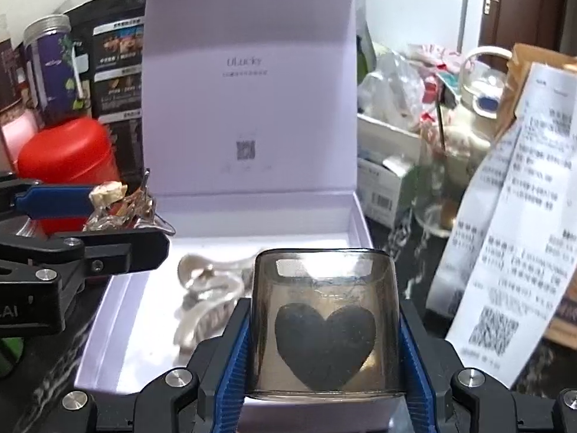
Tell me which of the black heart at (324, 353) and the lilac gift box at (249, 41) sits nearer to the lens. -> The black heart
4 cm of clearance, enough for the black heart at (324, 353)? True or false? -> True
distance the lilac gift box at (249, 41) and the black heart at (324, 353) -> Roughly 32.0 cm
